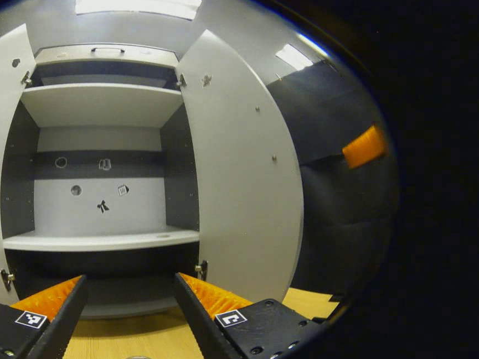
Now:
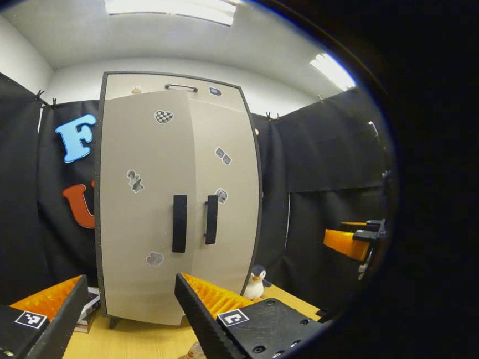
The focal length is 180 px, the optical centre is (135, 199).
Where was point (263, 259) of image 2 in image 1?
hidden
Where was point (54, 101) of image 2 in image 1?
hidden
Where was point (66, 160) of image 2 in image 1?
hidden
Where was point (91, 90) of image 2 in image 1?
hidden
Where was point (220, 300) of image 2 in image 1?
on the gripper
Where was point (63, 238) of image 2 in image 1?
hidden
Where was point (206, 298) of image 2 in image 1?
on the gripper
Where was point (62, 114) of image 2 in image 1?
hidden
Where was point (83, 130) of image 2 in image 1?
hidden
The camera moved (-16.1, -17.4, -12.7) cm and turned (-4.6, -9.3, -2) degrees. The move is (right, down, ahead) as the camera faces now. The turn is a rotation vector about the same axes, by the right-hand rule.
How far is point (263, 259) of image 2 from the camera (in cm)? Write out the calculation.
In image 1: hidden, so can't triangulate
Estimated depth ~ 93.3 cm
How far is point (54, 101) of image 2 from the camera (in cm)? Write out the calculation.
In image 1: hidden, so can't triangulate
Estimated depth ~ 93.3 cm
